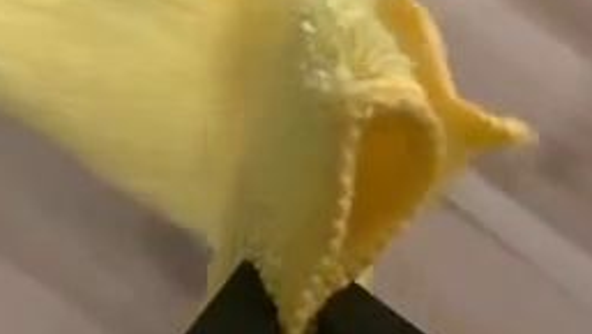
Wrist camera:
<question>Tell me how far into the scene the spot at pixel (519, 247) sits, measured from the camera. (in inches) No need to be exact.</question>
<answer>It's about 8 in away.</answer>
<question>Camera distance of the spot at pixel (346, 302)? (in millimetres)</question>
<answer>That's 89 mm.</answer>
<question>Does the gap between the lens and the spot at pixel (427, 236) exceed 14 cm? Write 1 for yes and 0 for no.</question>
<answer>1</answer>
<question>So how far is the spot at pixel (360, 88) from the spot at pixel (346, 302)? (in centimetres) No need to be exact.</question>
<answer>It's about 3 cm.</answer>
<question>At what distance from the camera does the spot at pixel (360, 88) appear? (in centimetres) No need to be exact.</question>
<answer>It's roughly 10 cm from the lens.</answer>
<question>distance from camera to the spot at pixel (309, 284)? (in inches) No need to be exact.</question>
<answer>Maybe 4 in.</answer>
